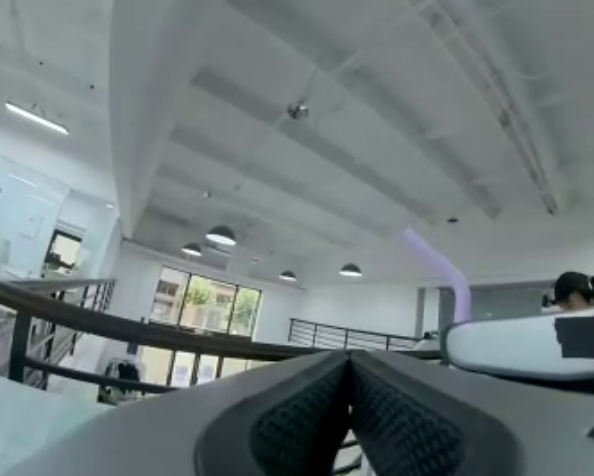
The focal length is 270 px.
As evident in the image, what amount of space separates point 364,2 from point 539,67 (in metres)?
1.786

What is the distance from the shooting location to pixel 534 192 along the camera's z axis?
3599mm

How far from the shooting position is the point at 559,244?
12.156ft

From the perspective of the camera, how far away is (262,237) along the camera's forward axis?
7.741 m

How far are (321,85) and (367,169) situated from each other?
6.423ft

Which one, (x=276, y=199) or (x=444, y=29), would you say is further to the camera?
(x=276, y=199)

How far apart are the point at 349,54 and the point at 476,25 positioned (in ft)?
4.226

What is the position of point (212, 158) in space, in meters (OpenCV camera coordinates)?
(-1.526, -1.390, 4.677)

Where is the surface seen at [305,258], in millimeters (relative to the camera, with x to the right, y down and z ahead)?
(231, 616, 8064)

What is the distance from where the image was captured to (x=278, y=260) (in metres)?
8.342

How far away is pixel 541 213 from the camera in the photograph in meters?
4.063

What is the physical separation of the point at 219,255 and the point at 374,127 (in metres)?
5.713

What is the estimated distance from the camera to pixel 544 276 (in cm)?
383.2

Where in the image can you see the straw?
(460, 292)

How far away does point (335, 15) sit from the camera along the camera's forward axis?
6.626 ft

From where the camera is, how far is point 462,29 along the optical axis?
1.559 m

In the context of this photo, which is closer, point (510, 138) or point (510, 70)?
point (510, 70)

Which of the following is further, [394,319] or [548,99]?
[394,319]
